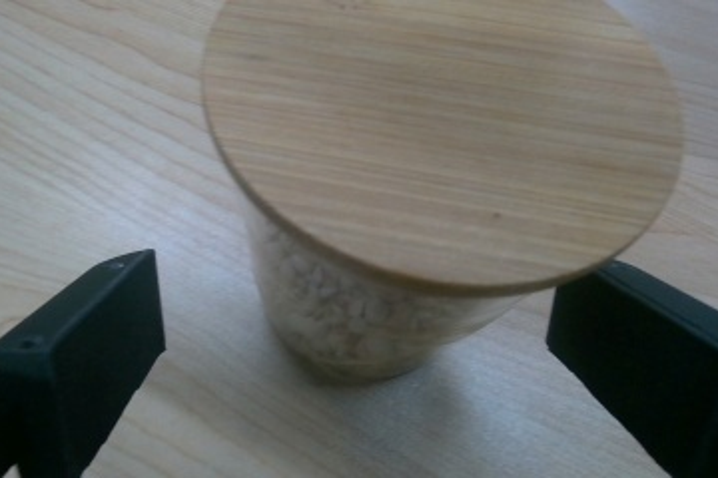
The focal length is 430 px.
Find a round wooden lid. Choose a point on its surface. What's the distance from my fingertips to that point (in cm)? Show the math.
Where the fingertips would meet: pixel (352, 272), depth ≈ 11.2 cm
Round wooden lid: pixel (449, 134), depth ≈ 5.6 cm
Ahead = object depth - fingertip depth = 5.6 - 11.2 = -5.6 cm
Right of the fingertips ≈ 0.8 cm
Down from the fingertips ≈ -2.2 cm
Total distance = √(ahead² + right² + down²) = √((-5.6)² + 0.8² + (-2.2)²) = 6.1 cm
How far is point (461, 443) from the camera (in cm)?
12.3
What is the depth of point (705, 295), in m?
0.15
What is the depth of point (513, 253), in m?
0.05
